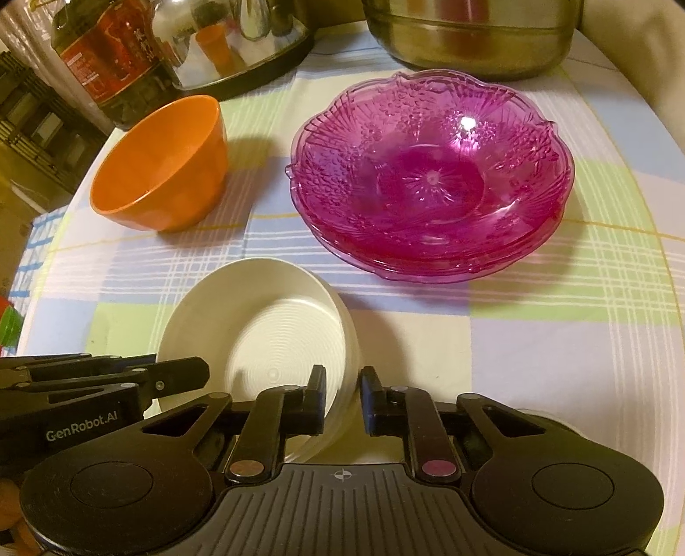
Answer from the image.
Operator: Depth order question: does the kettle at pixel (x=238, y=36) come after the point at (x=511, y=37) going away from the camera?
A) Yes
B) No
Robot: A
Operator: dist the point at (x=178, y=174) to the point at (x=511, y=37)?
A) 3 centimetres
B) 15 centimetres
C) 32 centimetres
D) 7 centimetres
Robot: C
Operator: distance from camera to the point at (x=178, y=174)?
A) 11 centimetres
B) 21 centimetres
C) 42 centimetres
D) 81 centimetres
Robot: B
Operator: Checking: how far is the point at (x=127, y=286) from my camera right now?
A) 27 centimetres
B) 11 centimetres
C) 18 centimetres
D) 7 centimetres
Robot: A
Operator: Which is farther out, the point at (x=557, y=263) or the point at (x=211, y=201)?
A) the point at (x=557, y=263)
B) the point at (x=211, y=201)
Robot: B
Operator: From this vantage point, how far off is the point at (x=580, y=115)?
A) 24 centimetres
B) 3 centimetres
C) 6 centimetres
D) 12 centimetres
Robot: A
